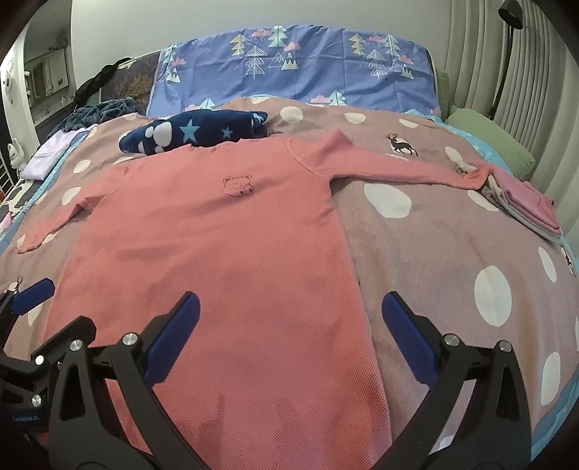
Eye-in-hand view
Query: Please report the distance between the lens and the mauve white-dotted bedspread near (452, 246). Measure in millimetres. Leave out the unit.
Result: 205
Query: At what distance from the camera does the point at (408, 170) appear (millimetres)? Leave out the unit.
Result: 316
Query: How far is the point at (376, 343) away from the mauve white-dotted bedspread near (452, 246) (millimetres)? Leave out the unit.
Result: 147
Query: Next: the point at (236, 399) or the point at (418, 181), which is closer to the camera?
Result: point at (236, 399)
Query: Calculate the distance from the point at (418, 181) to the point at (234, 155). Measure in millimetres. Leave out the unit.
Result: 307
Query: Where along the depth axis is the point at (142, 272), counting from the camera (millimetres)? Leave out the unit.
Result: 197
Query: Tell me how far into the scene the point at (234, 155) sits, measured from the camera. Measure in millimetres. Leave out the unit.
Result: 362
